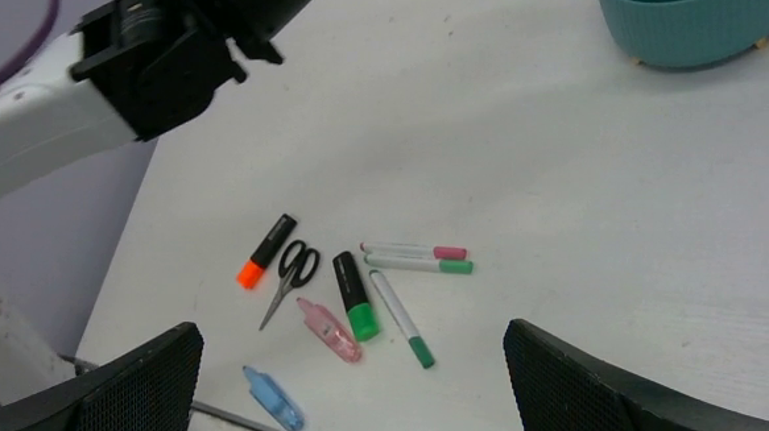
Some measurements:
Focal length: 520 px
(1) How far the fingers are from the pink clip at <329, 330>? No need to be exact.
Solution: 40 cm
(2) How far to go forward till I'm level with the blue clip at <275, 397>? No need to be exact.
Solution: 16 cm
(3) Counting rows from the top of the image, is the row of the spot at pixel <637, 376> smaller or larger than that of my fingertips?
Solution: larger
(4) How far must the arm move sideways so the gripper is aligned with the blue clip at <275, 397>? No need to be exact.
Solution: 9 cm to the left
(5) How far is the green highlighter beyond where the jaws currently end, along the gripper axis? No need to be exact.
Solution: 23 cm
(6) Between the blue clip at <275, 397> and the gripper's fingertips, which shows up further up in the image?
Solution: the gripper's fingertips
